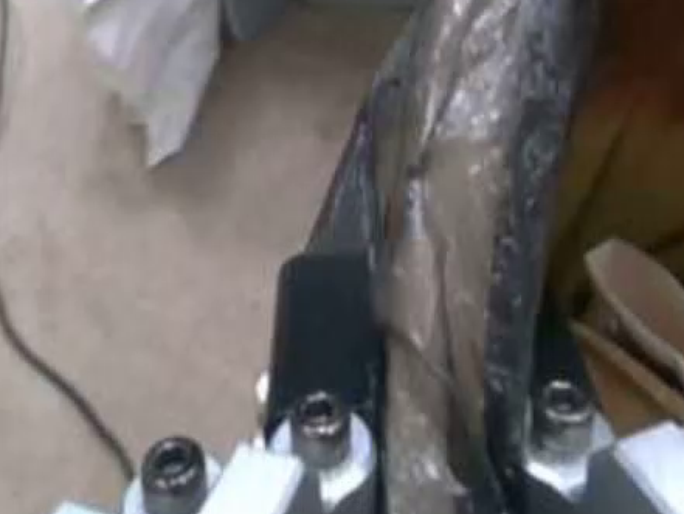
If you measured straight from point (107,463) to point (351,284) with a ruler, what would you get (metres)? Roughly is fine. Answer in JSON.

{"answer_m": 0.55}

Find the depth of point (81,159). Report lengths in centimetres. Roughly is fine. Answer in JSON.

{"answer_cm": 80}

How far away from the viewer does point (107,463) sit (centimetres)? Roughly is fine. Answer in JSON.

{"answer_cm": 62}

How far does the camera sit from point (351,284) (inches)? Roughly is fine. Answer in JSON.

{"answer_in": 5}

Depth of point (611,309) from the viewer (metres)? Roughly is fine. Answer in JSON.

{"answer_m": 0.22}

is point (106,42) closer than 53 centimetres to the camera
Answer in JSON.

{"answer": false}

